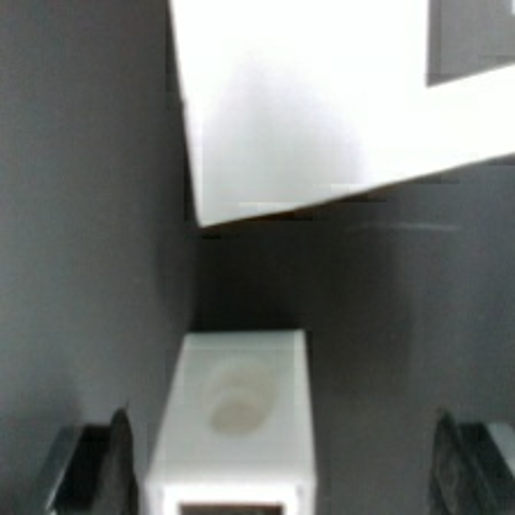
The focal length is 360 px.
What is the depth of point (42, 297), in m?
0.094
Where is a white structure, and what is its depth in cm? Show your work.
Position in the image: (237, 431)
Endpoints: (162, 423), (311, 423)
Span in pixels = 311 - 162 = 149 px
Real span ≈ 3.2 cm
Depth = focal length * real span / span in pixels = 360 * 3.2 / 149 = 7.7 cm
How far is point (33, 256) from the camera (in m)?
0.091
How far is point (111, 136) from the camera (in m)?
0.085
